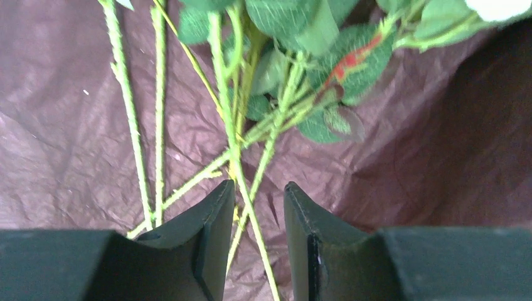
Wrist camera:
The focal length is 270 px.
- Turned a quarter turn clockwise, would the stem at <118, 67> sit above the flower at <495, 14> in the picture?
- Yes
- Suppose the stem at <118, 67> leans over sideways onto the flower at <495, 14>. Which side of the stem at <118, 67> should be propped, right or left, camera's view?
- Right
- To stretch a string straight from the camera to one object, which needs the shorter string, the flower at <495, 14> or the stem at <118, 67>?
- The flower
